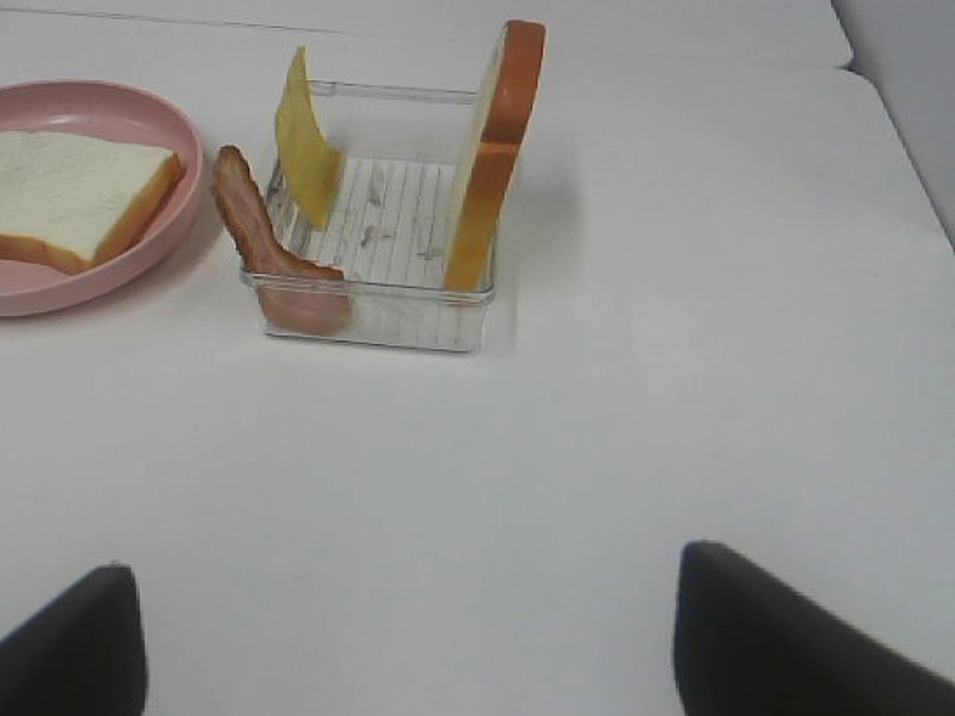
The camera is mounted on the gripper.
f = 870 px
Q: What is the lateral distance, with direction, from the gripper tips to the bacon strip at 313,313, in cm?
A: 3.7 cm to the left.
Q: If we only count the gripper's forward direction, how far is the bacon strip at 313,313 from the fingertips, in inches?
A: About 13.6 in.
